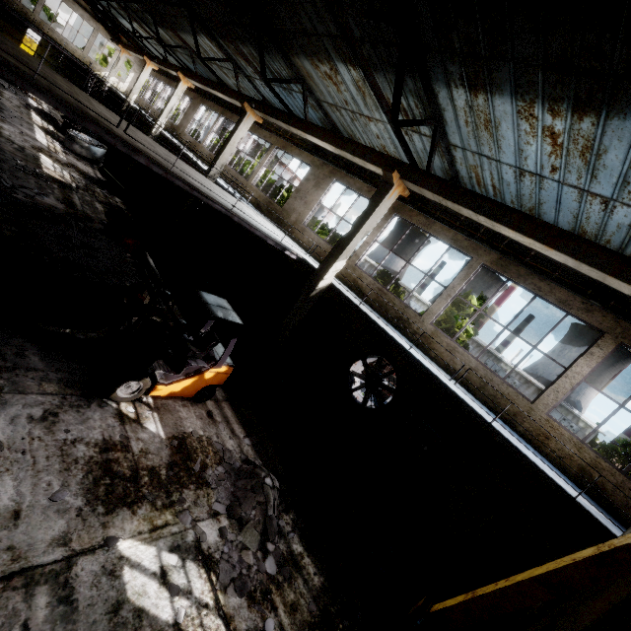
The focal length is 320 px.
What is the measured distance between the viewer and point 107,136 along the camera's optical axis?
253 inches

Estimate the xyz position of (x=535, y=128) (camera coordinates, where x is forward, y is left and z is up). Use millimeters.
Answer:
(6809, -4755, 4032)

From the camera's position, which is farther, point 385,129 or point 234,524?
point 385,129

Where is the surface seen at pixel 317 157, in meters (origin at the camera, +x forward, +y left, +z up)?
(16.09, -0.13, 8.07)

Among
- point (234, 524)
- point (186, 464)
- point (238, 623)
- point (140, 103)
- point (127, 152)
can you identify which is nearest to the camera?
point (238, 623)

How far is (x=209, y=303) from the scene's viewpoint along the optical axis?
6977 millimetres

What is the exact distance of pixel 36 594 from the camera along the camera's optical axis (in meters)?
3.49

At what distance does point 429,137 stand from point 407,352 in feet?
22.8

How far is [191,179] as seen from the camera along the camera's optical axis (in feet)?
28.1

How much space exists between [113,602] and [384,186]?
34.5 feet

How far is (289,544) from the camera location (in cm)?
612

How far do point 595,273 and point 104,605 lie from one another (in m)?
9.69

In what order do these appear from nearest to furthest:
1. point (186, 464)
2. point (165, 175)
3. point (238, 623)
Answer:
point (238, 623) → point (186, 464) → point (165, 175)

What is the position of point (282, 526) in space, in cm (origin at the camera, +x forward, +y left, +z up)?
(634, 66, -425)

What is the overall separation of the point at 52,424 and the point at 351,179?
13.7m

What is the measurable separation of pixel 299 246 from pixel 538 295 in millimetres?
9631

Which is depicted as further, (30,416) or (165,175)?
(165,175)

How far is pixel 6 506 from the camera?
3.93 m

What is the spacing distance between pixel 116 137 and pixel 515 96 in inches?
322

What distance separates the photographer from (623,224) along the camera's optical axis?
7430 millimetres

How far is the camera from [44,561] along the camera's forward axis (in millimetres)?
3744

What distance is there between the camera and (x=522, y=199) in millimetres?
9461

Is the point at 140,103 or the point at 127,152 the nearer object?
the point at 127,152
